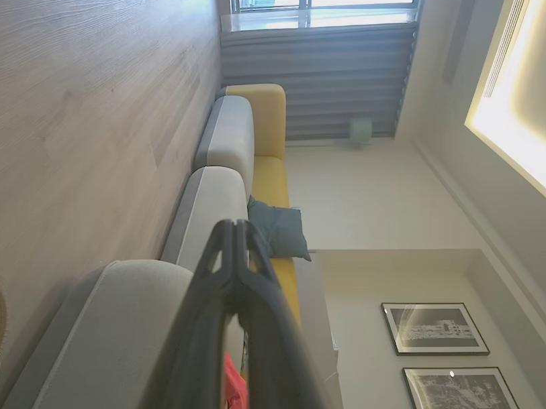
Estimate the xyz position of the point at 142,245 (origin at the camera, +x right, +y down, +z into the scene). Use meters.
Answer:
(-0.502, 0.156, 1.231)

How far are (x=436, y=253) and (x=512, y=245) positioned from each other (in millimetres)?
620

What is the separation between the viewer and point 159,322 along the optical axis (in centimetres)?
62.8

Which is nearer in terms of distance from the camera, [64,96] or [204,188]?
[64,96]

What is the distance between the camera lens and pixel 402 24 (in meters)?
3.294

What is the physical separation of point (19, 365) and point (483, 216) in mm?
3428

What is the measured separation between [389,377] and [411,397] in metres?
0.158

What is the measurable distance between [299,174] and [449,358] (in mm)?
2002

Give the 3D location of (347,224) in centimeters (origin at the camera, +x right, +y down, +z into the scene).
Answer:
(63.5, 16.8, 293.7)

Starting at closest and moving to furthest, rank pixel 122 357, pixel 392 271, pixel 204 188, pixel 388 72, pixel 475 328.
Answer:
pixel 122 357 → pixel 204 188 → pixel 475 328 → pixel 392 271 → pixel 388 72

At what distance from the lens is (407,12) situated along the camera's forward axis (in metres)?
3.365

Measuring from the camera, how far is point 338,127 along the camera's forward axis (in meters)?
3.973

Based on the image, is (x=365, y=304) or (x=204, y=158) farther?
(x=365, y=304)

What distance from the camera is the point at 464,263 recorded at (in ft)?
9.464

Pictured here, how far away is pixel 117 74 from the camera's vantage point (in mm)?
1016

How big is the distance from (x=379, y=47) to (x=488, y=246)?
2.154 metres

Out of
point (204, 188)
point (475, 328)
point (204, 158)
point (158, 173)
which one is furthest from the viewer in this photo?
point (475, 328)

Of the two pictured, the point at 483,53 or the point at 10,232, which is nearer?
the point at 10,232

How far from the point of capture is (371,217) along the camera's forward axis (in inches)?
119.06

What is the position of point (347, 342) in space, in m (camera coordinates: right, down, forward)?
(0.512, 0.961, 2.391)

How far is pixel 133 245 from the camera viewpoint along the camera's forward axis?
1.156 metres

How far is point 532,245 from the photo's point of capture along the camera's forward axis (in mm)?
2634

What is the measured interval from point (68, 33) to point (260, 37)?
285.8cm
